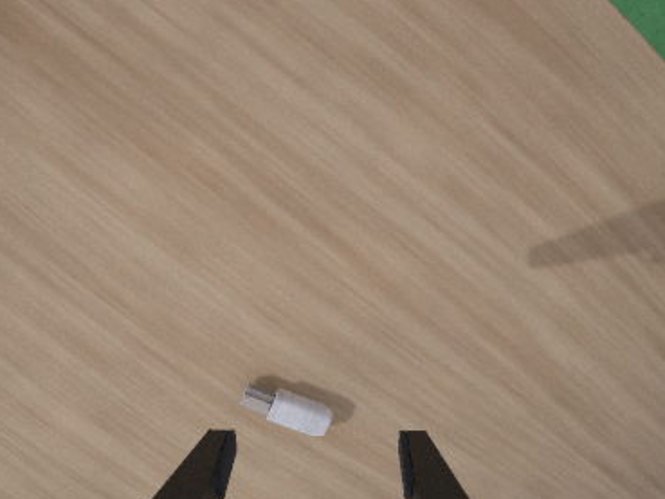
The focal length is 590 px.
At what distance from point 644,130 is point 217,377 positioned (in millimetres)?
253

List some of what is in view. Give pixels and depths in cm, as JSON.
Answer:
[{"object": "plug", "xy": [287, 409], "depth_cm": 28.6}]

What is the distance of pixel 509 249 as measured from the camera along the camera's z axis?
0.912 ft

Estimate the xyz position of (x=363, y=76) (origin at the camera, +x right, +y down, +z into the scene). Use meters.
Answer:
(0.014, -0.078, 0.255)

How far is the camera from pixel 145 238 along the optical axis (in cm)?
27.4

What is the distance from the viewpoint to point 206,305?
0.284 metres

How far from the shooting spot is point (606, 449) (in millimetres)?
313

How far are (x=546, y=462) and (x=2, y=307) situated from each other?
1.056 ft

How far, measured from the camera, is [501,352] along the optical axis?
0.293 metres

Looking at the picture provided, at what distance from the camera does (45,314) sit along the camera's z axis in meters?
0.285

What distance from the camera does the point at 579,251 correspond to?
0.279m

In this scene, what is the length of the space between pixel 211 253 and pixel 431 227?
0.106 metres

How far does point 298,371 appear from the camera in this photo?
0.966 feet

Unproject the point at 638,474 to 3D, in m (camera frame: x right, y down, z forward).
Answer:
(0.196, 0.144, 0.320)
